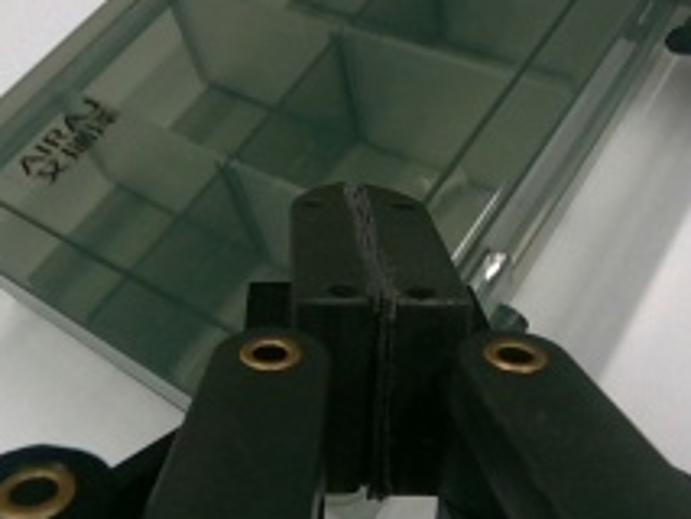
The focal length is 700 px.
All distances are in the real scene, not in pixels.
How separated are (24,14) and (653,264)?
0.254 metres

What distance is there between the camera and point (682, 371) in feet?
0.532

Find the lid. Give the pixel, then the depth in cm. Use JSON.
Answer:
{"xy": [316, 66], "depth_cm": 17.8}

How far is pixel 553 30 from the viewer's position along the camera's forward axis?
0.542 ft

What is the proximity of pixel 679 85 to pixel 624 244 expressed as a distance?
5.9 cm

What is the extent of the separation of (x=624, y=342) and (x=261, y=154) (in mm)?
97

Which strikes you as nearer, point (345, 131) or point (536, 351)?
point (536, 351)

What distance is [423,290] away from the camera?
8.8 cm

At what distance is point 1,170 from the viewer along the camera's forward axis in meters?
0.179

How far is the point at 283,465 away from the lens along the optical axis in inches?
2.44

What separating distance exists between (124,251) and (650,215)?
132 mm

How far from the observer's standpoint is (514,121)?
15.0cm

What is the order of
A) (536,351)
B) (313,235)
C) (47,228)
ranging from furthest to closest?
1. (47,228)
2. (313,235)
3. (536,351)

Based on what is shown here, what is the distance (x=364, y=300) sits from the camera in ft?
0.282

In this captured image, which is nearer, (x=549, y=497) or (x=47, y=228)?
(x=549, y=497)

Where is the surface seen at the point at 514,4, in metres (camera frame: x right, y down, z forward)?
(0.047, -0.072, 0.202)

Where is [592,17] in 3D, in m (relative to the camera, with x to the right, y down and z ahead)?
(0.056, -0.055, 0.164)

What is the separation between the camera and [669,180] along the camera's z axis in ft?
0.628
